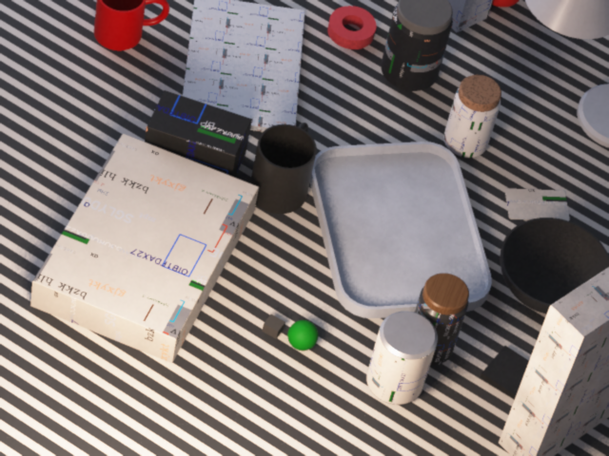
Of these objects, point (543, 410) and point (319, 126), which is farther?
point (319, 126)

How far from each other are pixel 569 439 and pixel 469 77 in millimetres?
543

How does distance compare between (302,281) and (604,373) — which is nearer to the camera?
(604,373)

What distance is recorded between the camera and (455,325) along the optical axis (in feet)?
9.466

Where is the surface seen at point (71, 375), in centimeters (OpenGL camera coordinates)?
(-29.4, -18.7, -286.6)

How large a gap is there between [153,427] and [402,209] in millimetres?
503

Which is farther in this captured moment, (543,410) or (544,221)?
(544,221)

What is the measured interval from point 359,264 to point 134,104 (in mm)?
401

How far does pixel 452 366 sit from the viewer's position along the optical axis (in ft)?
9.702

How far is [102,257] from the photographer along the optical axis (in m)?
2.919

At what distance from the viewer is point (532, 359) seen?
274.3 cm

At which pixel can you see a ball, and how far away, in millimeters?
[303, 335], 2910 millimeters

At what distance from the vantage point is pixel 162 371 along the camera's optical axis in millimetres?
2889

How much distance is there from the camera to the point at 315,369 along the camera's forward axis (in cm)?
292.4

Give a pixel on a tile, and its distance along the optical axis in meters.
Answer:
(506, 371), 2.951 meters

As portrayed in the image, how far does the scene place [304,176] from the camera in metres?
3.028

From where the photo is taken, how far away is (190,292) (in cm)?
290.5

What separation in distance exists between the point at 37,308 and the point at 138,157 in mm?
257

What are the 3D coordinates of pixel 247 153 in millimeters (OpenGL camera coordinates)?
(-78, 103, -3133)
